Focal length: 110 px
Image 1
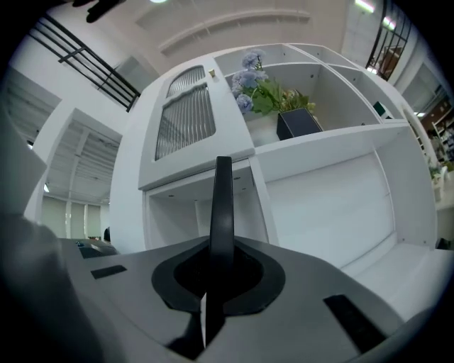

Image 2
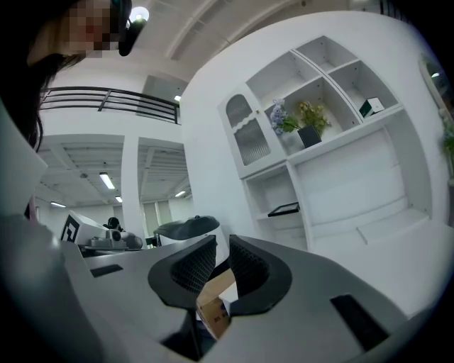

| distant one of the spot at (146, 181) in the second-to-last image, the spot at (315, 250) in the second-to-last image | The spot at (315, 250) in the second-to-last image. |
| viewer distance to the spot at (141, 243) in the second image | 0.60 metres. |
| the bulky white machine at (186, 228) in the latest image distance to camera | 0.76 metres. |
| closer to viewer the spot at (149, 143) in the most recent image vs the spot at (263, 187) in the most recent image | The spot at (263, 187) in the most recent image. |
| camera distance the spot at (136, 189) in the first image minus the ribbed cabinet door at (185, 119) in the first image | 0.41 metres. |
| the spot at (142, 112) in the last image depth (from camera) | 1.60 metres. |
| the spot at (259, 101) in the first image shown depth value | 0.24 metres. |
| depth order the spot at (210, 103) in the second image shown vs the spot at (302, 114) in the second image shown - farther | The spot at (210, 103) in the second image shown. |
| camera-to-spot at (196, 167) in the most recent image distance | 1.56 metres. |
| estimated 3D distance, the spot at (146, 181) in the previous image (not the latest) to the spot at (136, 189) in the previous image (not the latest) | 0.64 metres. |
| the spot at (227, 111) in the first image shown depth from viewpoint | 0.21 metres. |
